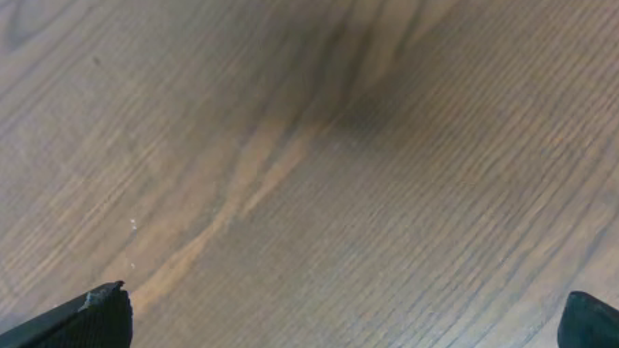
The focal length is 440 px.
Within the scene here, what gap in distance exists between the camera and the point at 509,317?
0.236 meters

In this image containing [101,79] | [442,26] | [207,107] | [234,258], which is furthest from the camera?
[101,79]

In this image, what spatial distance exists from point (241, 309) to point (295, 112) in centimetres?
13.0

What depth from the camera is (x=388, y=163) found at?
0.269m

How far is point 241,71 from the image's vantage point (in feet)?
1.019

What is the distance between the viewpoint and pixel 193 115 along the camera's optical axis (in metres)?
0.317

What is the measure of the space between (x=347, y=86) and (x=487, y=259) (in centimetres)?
13.5

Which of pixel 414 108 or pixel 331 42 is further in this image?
pixel 331 42

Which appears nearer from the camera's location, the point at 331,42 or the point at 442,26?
the point at 442,26

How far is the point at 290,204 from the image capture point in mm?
285

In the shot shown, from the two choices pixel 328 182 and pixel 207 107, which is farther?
pixel 207 107

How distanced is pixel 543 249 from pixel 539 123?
71mm

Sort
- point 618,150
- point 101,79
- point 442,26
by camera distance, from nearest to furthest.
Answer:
point 618,150
point 442,26
point 101,79

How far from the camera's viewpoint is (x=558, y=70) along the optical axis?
24.5 cm

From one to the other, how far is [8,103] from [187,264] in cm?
21.4

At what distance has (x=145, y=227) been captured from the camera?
316 mm

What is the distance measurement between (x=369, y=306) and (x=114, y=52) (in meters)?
0.267

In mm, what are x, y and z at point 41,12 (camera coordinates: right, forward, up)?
(-222, 378, 134)

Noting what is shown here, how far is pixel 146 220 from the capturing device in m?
0.316

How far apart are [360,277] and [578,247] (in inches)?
4.80

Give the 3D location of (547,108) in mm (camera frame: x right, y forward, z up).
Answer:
(137, 244, 38)

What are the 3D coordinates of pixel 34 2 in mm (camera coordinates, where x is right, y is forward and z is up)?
(-230, 382, 145)

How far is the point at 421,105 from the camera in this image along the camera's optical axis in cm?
26.7
